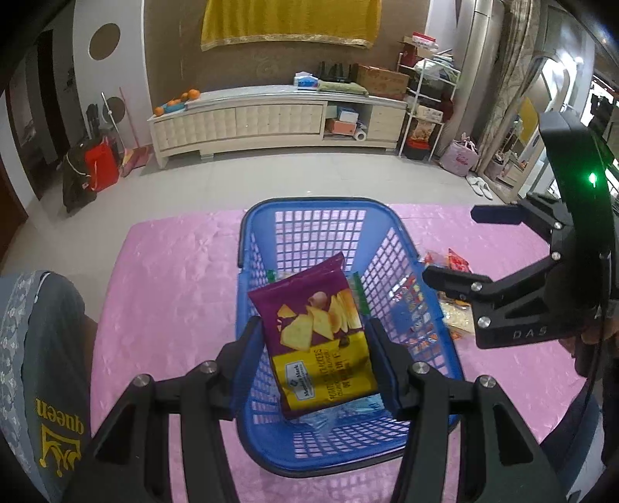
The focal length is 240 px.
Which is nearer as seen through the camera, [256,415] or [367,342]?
[367,342]

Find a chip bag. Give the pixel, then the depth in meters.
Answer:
[317, 332], 0.101 meters

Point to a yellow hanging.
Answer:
[290,19]

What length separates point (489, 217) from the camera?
16.7cm

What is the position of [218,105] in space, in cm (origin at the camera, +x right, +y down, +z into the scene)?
(-53.6, -87.8, 105.8)

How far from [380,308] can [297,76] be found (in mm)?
1507

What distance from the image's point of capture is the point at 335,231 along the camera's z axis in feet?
0.956

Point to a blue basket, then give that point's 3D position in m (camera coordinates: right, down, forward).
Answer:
(305, 211), at (-0.009, -0.055, 0.263)

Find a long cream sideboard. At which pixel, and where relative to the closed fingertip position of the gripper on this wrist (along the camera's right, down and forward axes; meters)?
[270,115], offset (-0.252, -0.886, 1.068)

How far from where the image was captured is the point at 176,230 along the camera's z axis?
0.378m

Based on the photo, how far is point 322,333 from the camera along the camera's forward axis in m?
0.101

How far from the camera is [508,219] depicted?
0.494 ft

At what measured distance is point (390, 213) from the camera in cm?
26.1

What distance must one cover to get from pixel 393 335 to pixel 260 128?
1.394 metres

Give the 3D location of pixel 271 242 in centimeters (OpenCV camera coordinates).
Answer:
(-5.0, -2.1, 28.2)

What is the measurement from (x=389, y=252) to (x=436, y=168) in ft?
5.459

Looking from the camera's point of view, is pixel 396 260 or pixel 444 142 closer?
pixel 396 260

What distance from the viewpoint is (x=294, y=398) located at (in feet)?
0.315

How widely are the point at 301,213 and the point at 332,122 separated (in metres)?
1.365

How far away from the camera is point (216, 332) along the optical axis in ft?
0.907
